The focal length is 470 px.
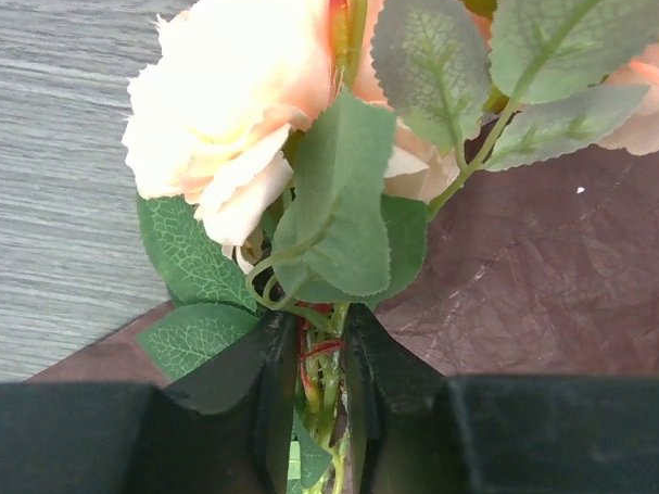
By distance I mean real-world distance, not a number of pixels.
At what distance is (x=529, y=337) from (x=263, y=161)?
0.112m

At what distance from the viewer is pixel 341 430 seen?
13.9 cm

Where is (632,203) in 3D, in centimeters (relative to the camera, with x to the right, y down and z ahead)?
(8.3, -1.2, 12.9)

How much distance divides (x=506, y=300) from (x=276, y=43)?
0.106 metres

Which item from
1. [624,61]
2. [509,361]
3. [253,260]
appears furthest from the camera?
[509,361]

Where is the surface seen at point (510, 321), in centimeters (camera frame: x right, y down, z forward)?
(5.7, 2.4, 14.8)

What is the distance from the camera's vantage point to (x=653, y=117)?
3.35 inches

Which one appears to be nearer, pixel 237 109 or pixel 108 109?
pixel 237 109

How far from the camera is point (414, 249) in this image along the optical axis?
91 mm

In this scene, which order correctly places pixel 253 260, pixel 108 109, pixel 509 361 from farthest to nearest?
pixel 509 361
pixel 108 109
pixel 253 260

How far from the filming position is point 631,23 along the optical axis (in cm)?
6.6

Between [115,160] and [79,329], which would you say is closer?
[115,160]

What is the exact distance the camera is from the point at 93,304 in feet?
0.513

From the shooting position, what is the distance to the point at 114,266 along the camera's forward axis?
0.150 metres

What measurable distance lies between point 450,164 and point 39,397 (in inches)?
3.10

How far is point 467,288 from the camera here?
14.4 centimetres

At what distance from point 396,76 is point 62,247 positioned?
12.2 cm

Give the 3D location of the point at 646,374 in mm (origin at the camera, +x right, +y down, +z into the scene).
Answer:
(104, 42, 153)

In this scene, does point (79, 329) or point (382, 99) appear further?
point (79, 329)

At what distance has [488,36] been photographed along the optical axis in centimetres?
7.6

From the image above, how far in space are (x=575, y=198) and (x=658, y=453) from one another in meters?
0.113

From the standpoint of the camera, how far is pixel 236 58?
0.074 m

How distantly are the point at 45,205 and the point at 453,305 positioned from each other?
0.130 metres
